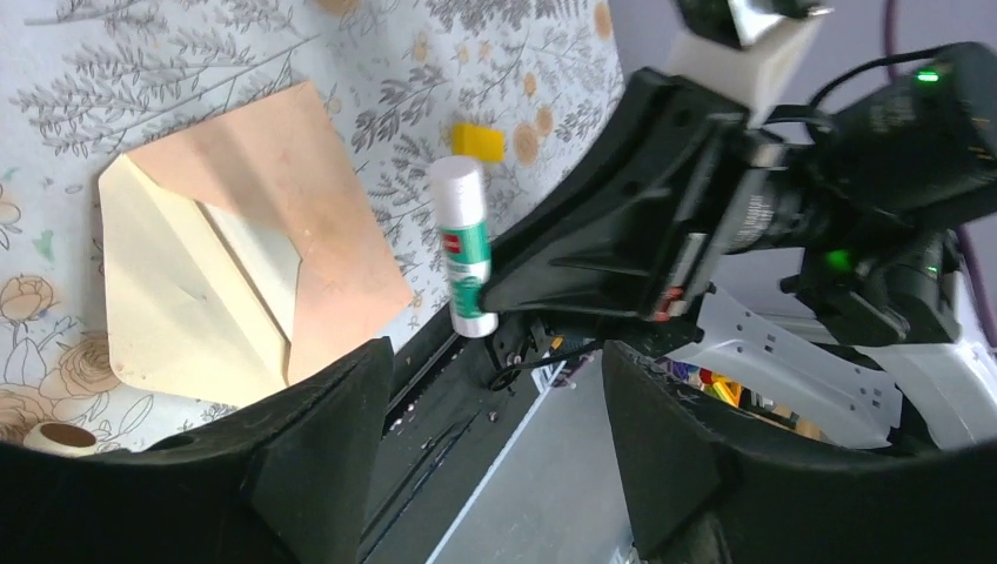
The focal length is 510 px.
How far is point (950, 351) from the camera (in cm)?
29.6
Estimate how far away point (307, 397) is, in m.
0.096
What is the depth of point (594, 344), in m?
0.468
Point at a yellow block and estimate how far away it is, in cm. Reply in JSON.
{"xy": [479, 141], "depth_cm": 40.8}
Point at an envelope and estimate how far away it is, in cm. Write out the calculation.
Position in the image: (254, 282)
Edges: (107, 315), (366, 196)
Apparent size = sqrt((366 - 107)^2 + (315 - 196)^2) = 285 px
Actual size ≈ 15.9 cm
Distance = focal length * actual size / apparent size = 510 * 15.9 / 285 = 28.5 cm
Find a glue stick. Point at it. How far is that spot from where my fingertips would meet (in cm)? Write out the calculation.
Where the fingertips would meet: at (493, 351), depth ≈ 14.9 cm
Glue stick: at (455, 170), depth ≈ 18.5 cm
Forward = object depth - fingertip depth = 18.5 - 14.9 = 3.6 cm
Right of the fingertips ≈ -1.4 cm
Down from the fingertips ≈ -6.1 cm
Straight-line distance = sqrt(forward^2 + right^2 + down^2) = sqrt(3.6^2 + (-1.4)^2 + (-6.1)^2) = 7.2 cm
